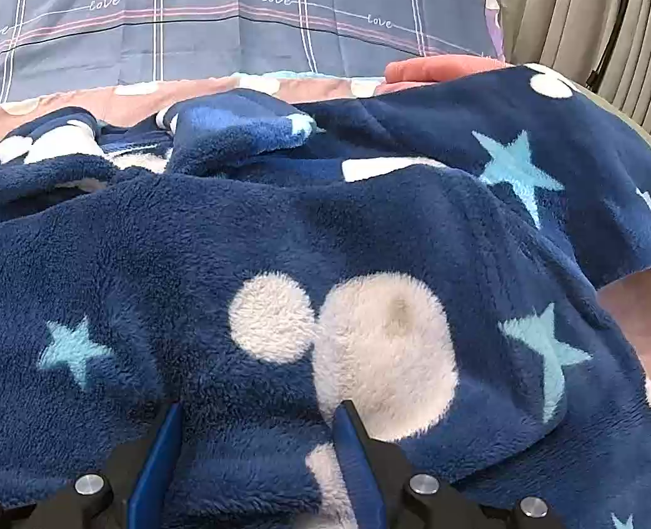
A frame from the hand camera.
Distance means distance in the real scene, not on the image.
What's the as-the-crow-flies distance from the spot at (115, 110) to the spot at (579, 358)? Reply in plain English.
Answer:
The straight-line distance between the spot at (115, 110) and the spot at (579, 358) is 54.9 cm.
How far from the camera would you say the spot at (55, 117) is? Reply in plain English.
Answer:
The distance from the camera to the spot at (55, 117) is 20.0 cm.
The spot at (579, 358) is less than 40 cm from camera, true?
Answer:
yes
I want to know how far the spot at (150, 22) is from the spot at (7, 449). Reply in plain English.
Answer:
From the spot at (150, 22) to the spot at (7, 449) it is 78.2 cm.
